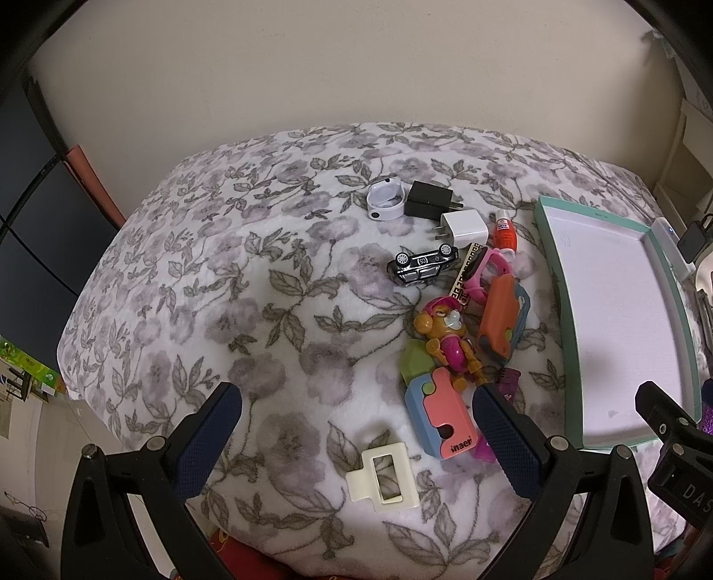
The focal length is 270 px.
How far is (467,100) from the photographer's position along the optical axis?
0.394 meters

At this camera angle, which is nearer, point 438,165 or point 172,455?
point 172,455

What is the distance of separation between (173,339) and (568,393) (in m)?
0.432

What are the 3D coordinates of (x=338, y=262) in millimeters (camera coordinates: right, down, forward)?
(-18, -50, 302)

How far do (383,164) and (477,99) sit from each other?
0.888ft

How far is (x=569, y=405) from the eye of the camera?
0.171 metres

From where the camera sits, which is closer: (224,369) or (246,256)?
(224,369)

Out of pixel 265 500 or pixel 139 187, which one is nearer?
pixel 265 500

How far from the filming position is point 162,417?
237 millimetres

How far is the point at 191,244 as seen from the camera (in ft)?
1.236

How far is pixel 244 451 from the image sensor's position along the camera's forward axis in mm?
210

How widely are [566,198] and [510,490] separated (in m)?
0.397

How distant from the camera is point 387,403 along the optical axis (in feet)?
0.711

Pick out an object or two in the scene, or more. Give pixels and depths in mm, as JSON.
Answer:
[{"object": "black toy car", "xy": [424, 263], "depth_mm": 248}, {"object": "orange-and-blue toy", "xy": [502, 312], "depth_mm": 201}, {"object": "orange bottle", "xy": [506, 234], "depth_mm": 260}, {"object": "black charger", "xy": [430, 200], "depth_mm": 293}, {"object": "pink-and-blue block", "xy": [439, 413], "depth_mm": 188}, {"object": "white plug", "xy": [464, 227], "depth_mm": 265}]

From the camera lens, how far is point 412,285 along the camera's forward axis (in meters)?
0.269

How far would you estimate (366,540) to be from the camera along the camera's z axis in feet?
0.513

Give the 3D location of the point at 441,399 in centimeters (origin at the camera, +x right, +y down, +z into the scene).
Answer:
(6.6, 7.1, 19.2)

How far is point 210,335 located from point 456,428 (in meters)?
0.268
